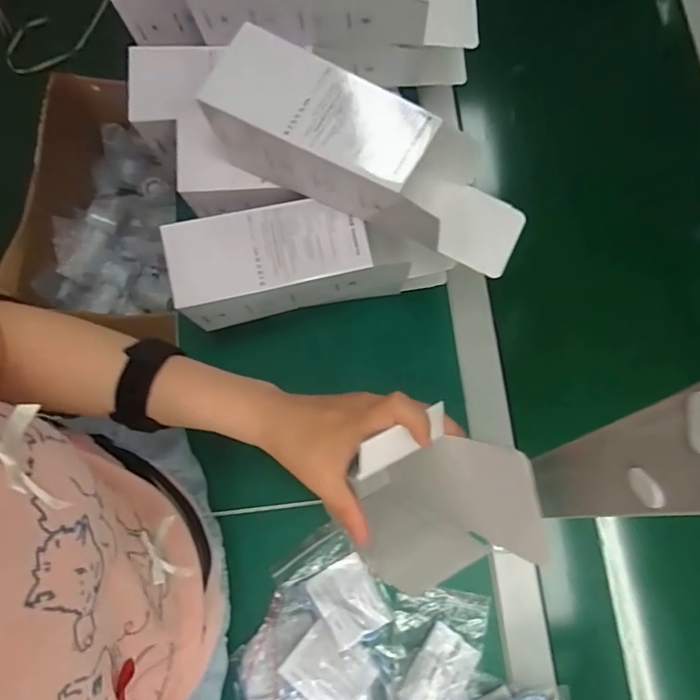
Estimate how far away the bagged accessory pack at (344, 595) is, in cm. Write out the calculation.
Endpoints: (329, 565), (370, 635)
Real size ≈ 7.4 cm
Size in the image = √((370 − 329)² + (635 − 565)²) = 81 px
Focal length ≈ 490 px
Distance = focal length × real size / size in the image = 490 × 7.4 / 81 = 44.8 cm
